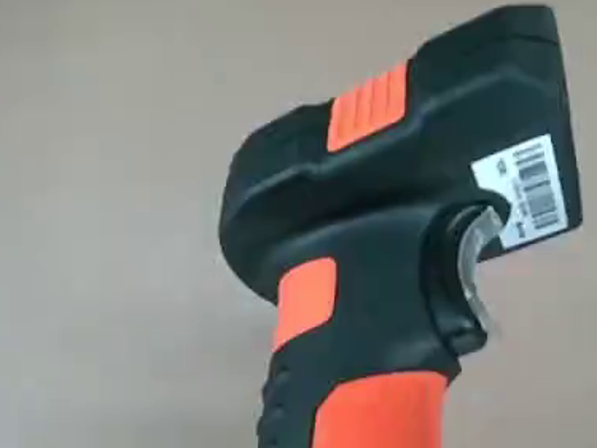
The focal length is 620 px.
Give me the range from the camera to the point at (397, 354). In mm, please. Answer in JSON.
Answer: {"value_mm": 133}
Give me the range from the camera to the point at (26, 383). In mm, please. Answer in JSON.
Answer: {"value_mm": 657}
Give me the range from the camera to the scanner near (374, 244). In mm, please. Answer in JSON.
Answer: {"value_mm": 146}
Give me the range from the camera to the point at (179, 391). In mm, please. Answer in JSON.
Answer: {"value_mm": 576}
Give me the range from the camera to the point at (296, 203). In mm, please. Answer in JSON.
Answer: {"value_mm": 154}
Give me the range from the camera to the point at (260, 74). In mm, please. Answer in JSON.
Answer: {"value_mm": 586}
